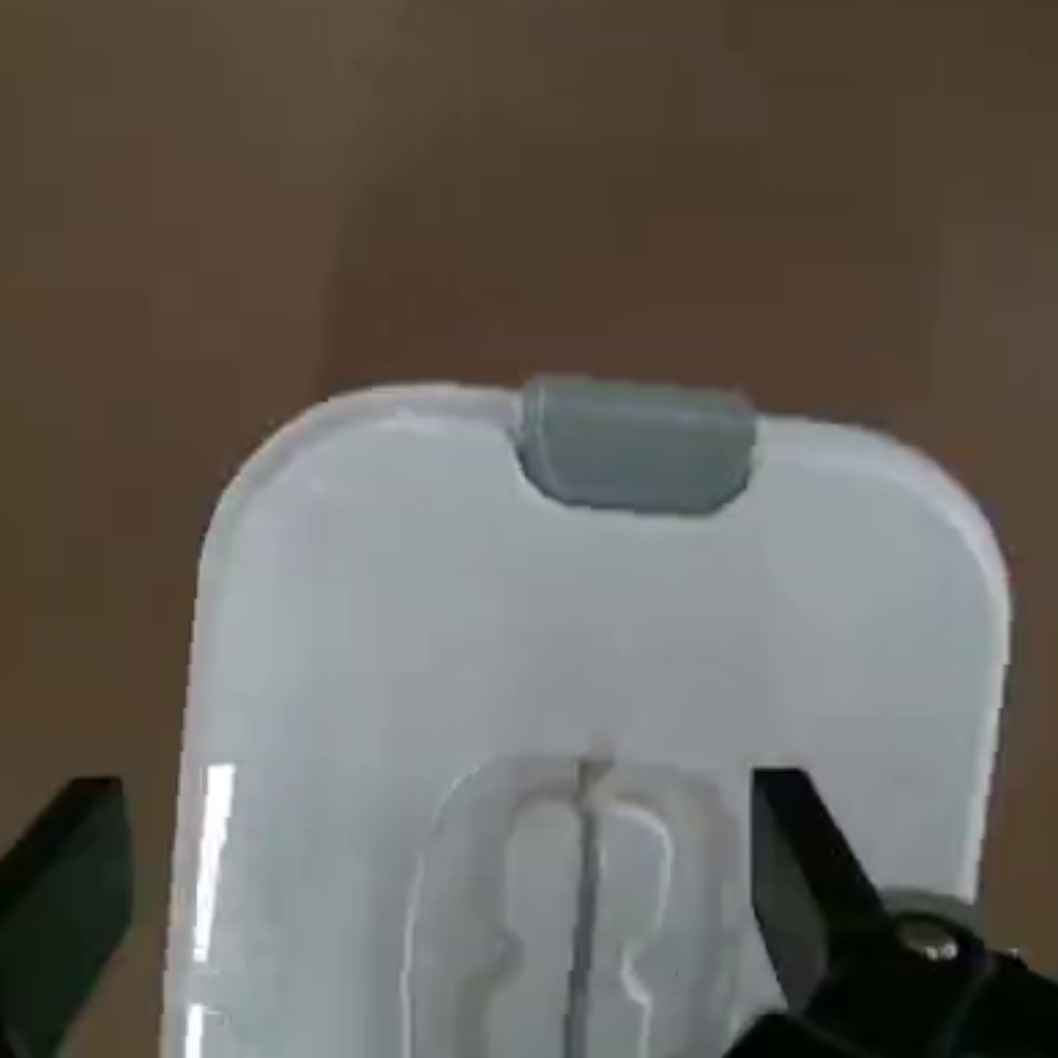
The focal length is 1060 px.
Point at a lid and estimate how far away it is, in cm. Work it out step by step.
Pixel: (512, 632)
Edge pixels: (187, 719), (993, 719)
Size in pixels = 993 − 187 = 806 px
Actual size ≈ 23.4 cm
Distance = focal length × actual size / size in pixels = 1060 × 23.4 / 806 = 30.8 cm
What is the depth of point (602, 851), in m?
0.30
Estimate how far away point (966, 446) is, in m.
0.47
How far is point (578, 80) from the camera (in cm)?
43.8
